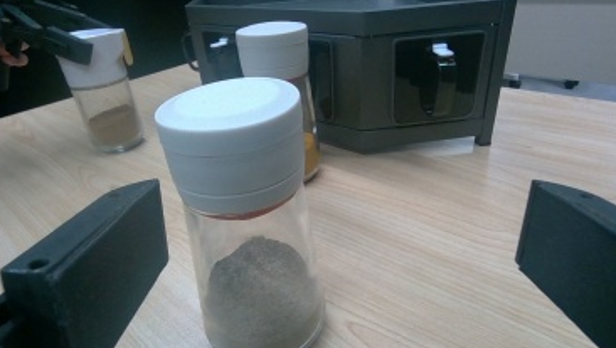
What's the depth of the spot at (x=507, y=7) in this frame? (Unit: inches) Looks like 12.7 inches.
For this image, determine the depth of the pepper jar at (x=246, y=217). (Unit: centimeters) The camera is 15.2 centimeters from the pepper jar at (x=246, y=217).
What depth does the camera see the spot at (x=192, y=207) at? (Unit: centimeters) That's 15.3 centimeters.
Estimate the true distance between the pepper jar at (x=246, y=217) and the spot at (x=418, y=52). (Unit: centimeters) Best guess: 26.1 centimeters.
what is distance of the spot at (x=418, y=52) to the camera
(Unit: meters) About 0.338 meters.
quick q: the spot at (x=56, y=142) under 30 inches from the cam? Yes.
